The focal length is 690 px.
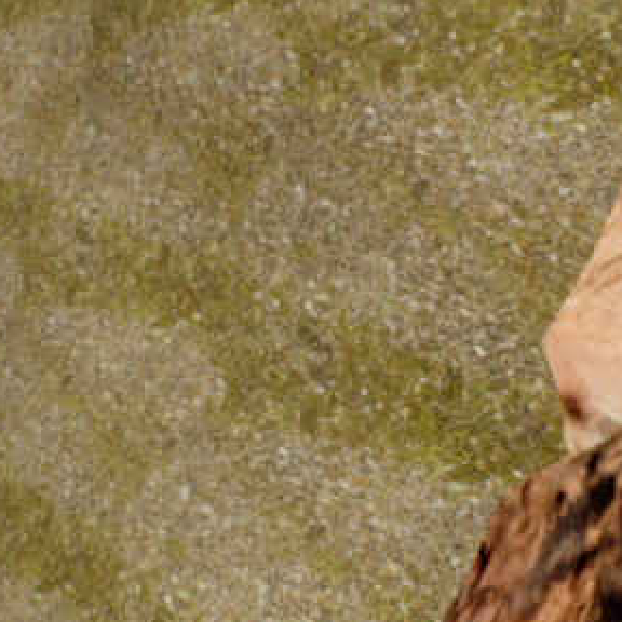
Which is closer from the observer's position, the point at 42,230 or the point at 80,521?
the point at 80,521

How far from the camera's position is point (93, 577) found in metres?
6.53

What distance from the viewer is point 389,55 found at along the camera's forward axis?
20.9ft

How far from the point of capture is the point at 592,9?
5870 millimetres

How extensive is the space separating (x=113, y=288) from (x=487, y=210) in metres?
4.13

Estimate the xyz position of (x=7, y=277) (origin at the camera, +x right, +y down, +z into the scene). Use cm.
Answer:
(-383, -39, 860)

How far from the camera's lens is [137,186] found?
782cm

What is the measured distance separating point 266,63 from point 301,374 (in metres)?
3.02

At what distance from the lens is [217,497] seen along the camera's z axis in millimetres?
6275

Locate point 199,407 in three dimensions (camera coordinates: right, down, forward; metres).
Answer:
(-1.11, 0.98, 6.74)

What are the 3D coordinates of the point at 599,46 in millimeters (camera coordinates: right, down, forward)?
(2288, -2081, 5800)

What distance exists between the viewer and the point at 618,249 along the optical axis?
542 centimetres

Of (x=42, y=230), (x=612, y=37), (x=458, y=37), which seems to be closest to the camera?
(x=612, y=37)

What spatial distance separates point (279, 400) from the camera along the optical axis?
256 inches

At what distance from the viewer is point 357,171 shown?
6.38 m

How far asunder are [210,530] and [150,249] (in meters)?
3.14

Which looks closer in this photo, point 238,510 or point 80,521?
point 238,510

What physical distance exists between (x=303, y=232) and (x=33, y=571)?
455 cm

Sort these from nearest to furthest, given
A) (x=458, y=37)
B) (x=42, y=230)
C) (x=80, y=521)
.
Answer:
(x=458, y=37), (x=80, y=521), (x=42, y=230)

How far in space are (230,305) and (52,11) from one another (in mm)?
5053

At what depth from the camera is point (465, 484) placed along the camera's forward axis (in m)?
5.80

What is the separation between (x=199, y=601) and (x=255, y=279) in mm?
3075
